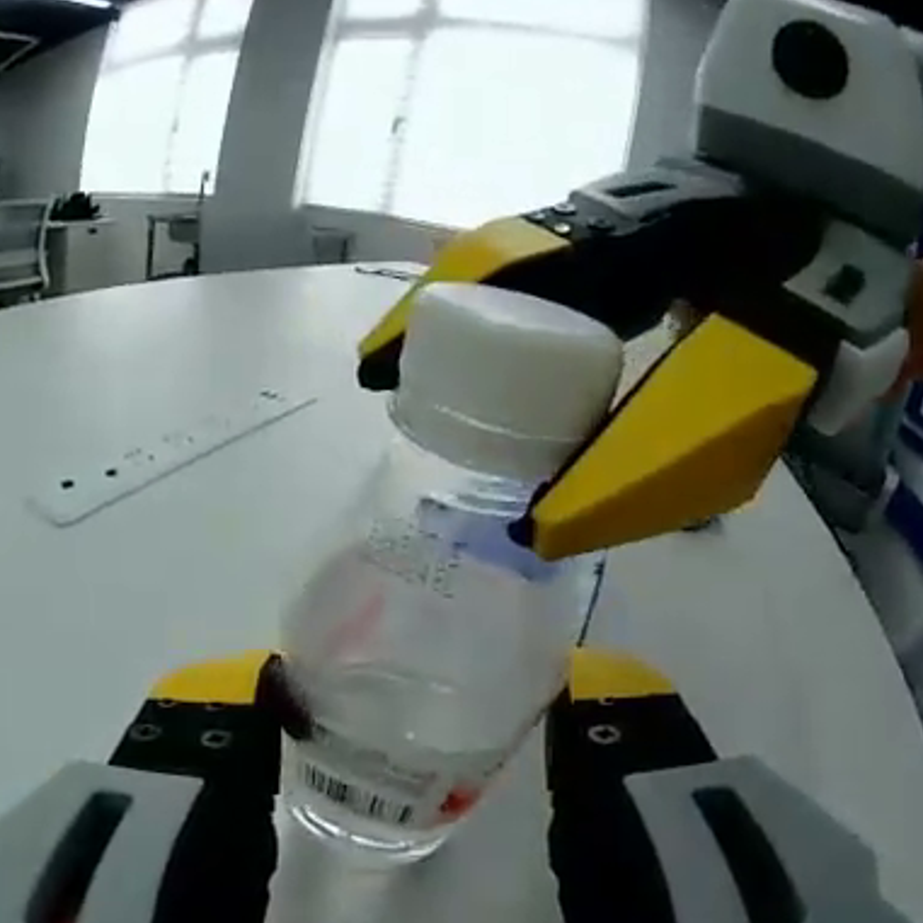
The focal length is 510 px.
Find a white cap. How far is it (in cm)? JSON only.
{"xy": [517, 369], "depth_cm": 6.3}
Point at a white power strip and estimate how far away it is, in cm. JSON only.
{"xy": [170, 456], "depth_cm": 34.0}
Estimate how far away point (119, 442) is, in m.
0.342
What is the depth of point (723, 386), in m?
0.062
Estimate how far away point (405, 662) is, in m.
0.074
